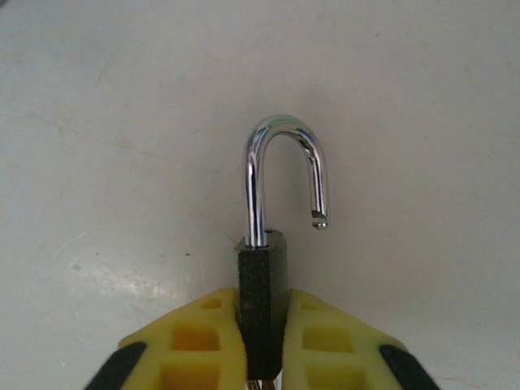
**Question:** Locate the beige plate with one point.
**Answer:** I can't answer that: there isn't a beige plate in the photo.

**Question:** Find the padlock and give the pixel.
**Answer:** (262,296)

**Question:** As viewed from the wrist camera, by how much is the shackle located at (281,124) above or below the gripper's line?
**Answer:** up: 2.1 inches

